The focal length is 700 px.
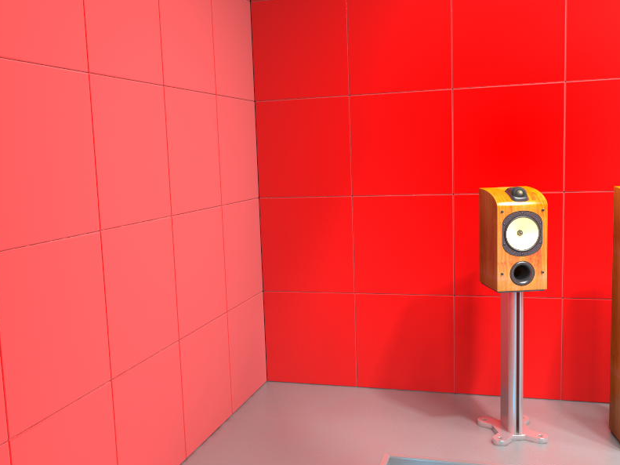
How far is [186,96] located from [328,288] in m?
1.30

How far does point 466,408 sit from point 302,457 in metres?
0.92

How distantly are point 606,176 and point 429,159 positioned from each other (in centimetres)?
79

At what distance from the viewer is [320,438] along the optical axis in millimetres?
2991

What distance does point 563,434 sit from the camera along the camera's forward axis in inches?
117

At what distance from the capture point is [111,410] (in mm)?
2285

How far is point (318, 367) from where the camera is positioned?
3681 millimetres

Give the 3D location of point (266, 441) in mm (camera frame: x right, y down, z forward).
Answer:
(-190, 900, 2980)

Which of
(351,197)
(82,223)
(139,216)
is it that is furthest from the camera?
(351,197)

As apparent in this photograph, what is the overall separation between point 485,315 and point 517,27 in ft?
4.46

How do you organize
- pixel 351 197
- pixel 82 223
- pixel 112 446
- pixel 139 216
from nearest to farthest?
pixel 82 223
pixel 112 446
pixel 139 216
pixel 351 197

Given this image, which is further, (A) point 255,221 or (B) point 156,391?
(A) point 255,221

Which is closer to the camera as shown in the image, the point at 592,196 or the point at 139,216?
the point at 139,216

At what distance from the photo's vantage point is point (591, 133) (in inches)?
126

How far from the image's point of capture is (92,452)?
2180 millimetres

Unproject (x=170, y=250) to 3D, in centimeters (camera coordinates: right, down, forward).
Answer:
(-54, 7, 270)

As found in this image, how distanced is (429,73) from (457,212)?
677 mm

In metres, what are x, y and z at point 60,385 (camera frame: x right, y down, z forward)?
(-0.74, 0.45, 2.02)

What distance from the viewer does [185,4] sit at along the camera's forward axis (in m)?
2.83

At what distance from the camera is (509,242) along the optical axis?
279cm

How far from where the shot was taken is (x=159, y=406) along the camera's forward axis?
2603 mm

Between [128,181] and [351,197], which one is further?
[351,197]

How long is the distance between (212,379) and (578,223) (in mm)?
1822
